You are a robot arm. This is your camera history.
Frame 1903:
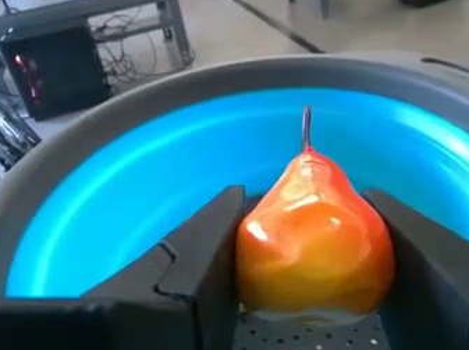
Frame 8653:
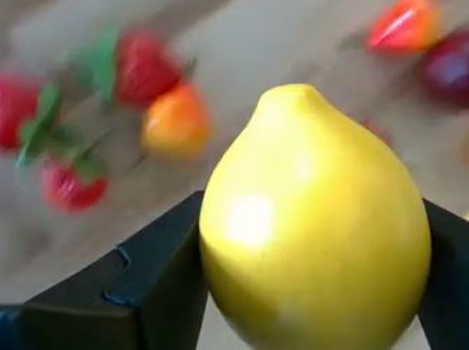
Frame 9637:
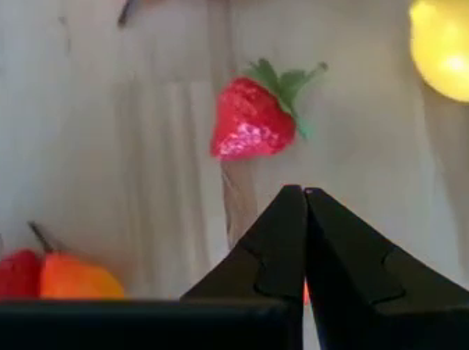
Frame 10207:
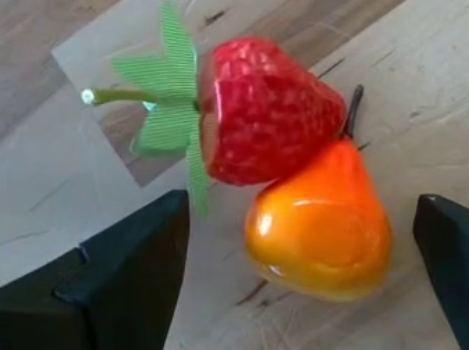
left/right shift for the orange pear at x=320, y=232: 0.1 centimetres to the right
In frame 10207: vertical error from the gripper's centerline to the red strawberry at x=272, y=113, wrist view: 3.0 centimetres up
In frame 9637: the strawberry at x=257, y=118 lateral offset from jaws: 1.1 centimetres to the left
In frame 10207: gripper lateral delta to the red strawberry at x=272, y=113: 0.8 centimetres to the left
